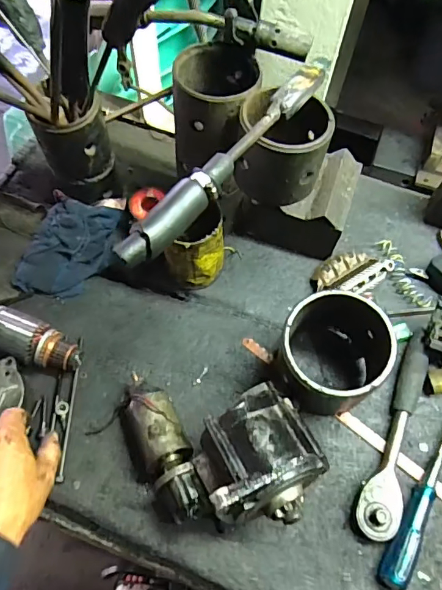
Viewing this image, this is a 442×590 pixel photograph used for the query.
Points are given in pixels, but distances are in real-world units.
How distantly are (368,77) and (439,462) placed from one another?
7.758 ft

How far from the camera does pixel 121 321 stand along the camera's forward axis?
58.9 centimetres

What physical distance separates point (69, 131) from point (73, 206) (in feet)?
0.387

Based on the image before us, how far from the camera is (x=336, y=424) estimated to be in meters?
0.534

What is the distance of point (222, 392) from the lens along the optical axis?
0.553 metres

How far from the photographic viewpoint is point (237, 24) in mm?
456

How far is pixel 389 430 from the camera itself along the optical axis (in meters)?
0.527

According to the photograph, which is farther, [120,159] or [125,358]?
[120,159]

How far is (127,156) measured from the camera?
2.305 ft

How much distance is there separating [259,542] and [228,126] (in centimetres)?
42.5

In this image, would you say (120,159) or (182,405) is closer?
(182,405)

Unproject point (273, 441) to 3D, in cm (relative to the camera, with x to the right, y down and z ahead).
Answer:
(4.8, 13.4, 42.6)

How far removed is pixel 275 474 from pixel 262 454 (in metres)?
0.024

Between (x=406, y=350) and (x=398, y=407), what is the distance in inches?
2.83

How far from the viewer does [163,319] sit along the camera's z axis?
0.591m

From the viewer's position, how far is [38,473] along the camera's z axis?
432mm

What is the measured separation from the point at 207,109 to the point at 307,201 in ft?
0.617

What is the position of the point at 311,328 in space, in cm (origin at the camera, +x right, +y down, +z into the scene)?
(11.3, 4.2, 58.0)

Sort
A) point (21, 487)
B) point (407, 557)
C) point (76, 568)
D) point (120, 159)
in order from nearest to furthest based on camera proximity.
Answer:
point (21, 487) → point (407, 557) → point (120, 159) → point (76, 568)

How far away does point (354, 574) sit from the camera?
0.466 m

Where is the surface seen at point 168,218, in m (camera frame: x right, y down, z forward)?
(-0.041, -0.059, 0.360)

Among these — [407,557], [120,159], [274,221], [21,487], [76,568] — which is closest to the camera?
[21,487]

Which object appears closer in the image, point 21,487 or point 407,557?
point 21,487
